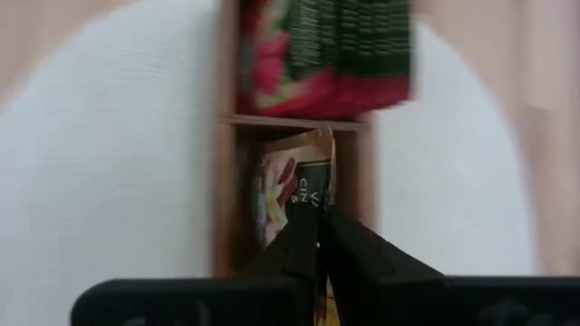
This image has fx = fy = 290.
Of the surface at (325, 52) and the surface at (62, 114), which one is farther from the camera? the surface at (62, 114)
Of the surface at (435, 273) and the surface at (204, 274), which one is farther from the camera? the surface at (204, 274)
Of the surface at (285, 113) and the surface at (428, 81), which one is farther from the camera? the surface at (428, 81)
Depth reading at the surface at (410, 104)? ~20.8 centimeters
Kindly provide the distance between the surface at (410, 104) and the surface at (428, 81). ~2.4 centimeters
